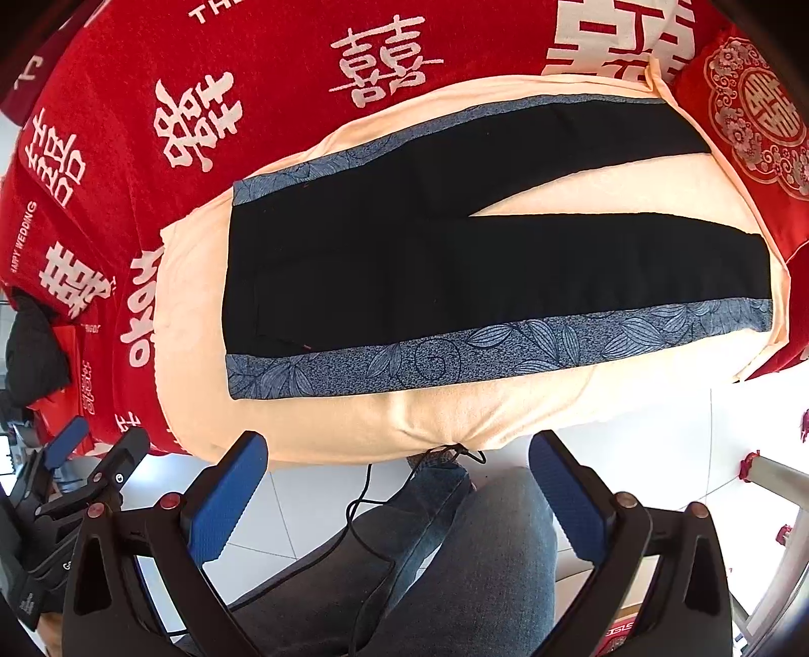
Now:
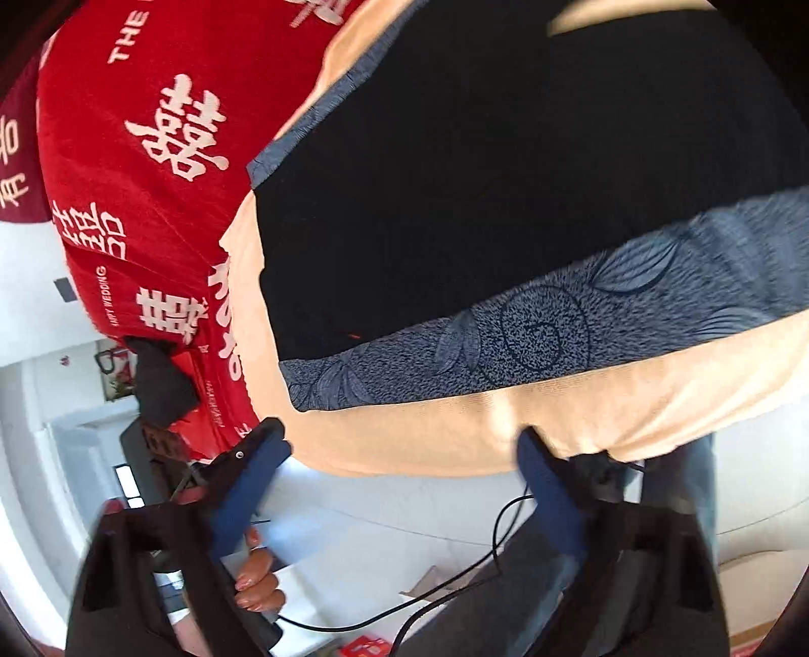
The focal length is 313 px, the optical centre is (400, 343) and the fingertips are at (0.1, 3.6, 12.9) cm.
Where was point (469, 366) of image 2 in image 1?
[391, 374]
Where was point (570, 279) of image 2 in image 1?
[456, 338]
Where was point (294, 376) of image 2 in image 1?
[239, 368]
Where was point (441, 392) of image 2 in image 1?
[368, 389]
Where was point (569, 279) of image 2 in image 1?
[455, 337]
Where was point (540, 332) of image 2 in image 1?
[435, 361]
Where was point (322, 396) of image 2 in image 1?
[264, 387]
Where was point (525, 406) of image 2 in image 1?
[414, 404]
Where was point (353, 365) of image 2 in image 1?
[301, 366]
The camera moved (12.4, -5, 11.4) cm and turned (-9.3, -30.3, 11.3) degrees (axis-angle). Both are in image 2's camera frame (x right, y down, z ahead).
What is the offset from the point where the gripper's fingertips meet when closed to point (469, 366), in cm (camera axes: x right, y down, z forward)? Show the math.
In image 1: (391, 374)
Lens distortion: small
With the camera's turn undone = (391, 374) rotated by (9.3, 30.3, -11.3) degrees = (572, 306)
Shift in x = 572 - 469 = 103 px
Pixels from centre = 572 - 400 = 172 px
Depth = (focal length × move right - pixels from centre × move ahead) / shift = (313 × 12.4 - 172 × 11.4) / 103 = (3881.2 - 1960.8) / 103 = 1920.4 / 103 = 18.6 cm
Right of the camera = (x - centre x) × depth / focal length = (469 - 400) × 18.6 / 313 = 4.1 cm
Down from the camera = (y - centre y) × depth / focal length = (366 - 343) × 18.6 / 313 = 1.4 cm
From the fingertips = (right, down, depth) - fingertips = (4.1, 1.4, 18.6) - (0.1, 3.6, 12.9) = (4.0, -2.2, 5.7) cm
Between the fingers? no
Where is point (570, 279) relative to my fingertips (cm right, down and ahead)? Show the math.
In image 1: (456, 338)
Lens distortion: too large to triangulate
Depth by eye ≈ 13.8 cm
Right of the camera ≈ 8.6 cm
Down from the camera ≈ -3.3 cm
From the fingertips = (right, down, depth) - fingertips = (8.6, -3.3, 13.8) - (0.1, 3.6, 12.9) = (8.5, -6.9, 0.9) cm
Between the fingers? no
